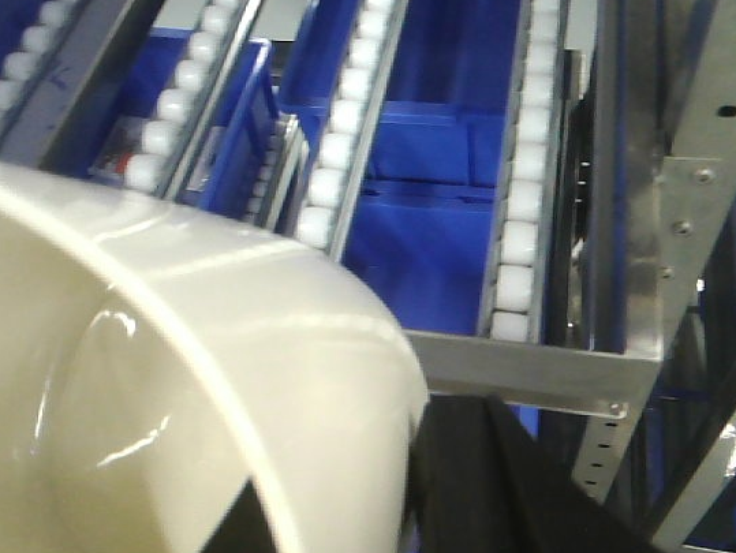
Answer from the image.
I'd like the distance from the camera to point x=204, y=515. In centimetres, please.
15.9 centimetres
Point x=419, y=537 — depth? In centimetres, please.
9.5 centimetres
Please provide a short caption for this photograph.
Metal rack with white rollers and blue bins
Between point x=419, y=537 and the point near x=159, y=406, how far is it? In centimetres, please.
9.0 centimetres
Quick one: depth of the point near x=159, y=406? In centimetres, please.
16.5 centimetres
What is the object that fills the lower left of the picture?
It is a smooth, cream-coloured, curved object with a rounded rim and a hollow interior, seen very close to the camera.
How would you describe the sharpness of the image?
Somewhat soft and slightly blurry
